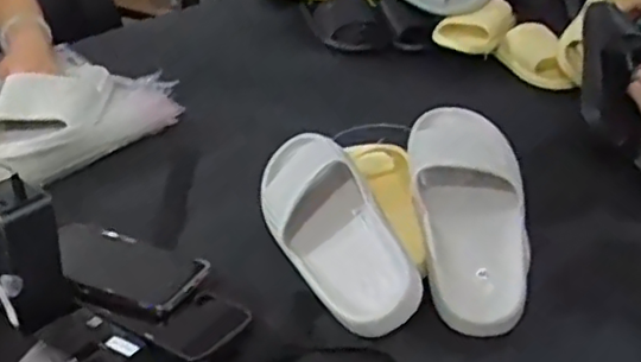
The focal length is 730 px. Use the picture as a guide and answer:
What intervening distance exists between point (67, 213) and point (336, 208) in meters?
0.316

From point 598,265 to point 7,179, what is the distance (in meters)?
0.601

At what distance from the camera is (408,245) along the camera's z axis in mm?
736

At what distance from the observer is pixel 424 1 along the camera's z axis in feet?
4.323

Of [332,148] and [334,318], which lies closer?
[334,318]

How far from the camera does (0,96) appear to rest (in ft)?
2.870

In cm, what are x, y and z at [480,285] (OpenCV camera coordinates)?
(14.6, 9.5, 67.5)

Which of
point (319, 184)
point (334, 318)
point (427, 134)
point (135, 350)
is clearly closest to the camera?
point (135, 350)

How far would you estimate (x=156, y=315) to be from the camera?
2.016 ft

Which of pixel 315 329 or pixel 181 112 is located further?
pixel 181 112

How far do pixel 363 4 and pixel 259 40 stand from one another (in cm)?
29.0

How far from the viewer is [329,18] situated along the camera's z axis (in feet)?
4.631

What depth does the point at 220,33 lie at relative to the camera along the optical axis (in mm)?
1677

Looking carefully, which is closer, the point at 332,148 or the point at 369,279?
the point at 369,279

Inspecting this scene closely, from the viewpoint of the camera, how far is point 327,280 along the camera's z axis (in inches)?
26.68

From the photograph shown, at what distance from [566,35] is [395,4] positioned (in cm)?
31.9

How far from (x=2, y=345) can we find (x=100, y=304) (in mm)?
85

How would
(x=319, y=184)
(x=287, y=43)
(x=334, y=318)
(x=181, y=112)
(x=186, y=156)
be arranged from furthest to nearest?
(x=287, y=43)
(x=181, y=112)
(x=186, y=156)
(x=319, y=184)
(x=334, y=318)

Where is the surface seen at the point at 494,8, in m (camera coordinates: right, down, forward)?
(0.300, -0.297, 1.269)

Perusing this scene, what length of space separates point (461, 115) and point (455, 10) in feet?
1.772

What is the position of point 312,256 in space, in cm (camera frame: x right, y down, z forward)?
(-0.7, 7.2, 70.0)

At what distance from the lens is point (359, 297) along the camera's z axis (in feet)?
2.134

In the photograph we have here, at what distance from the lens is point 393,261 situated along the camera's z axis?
0.657 m
